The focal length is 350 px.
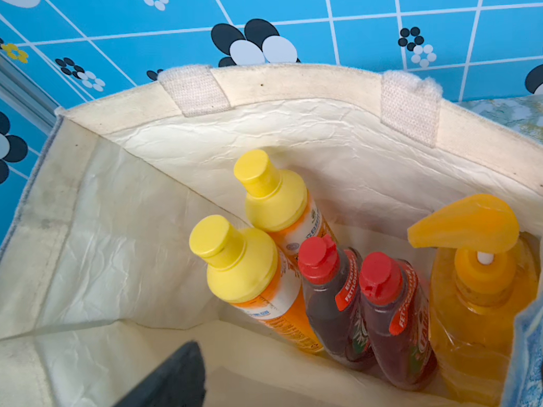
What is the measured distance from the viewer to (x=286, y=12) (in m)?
0.497

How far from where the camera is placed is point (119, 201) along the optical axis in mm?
326

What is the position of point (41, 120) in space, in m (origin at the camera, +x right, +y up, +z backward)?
(-0.422, 0.157, -0.801)

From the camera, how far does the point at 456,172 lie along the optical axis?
0.622 ft

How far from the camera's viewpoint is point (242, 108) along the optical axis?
266mm

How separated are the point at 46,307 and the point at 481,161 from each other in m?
0.284

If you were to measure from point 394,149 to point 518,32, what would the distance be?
1.236 feet

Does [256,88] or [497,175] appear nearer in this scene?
[497,175]

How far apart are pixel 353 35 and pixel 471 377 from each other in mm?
441

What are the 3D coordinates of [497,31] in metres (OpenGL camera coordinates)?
(0.317, 0.229, -0.415)

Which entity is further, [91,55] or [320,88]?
[91,55]

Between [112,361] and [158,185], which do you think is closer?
[112,361]

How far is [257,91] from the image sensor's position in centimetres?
24.9

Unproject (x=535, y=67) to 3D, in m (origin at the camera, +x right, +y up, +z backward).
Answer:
(0.399, 0.192, -0.437)

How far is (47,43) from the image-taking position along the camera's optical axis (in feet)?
2.245

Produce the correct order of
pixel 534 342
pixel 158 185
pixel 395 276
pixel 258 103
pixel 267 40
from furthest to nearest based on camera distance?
pixel 267 40 → pixel 158 185 → pixel 258 103 → pixel 395 276 → pixel 534 342

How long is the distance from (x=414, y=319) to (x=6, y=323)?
10.15 inches

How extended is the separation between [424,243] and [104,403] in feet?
0.711

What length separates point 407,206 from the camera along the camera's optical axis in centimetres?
29.2

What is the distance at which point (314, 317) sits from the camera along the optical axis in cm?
29.7

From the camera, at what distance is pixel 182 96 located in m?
0.271

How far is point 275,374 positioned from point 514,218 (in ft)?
0.985

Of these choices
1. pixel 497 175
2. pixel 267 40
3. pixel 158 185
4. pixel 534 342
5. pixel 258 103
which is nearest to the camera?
pixel 534 342
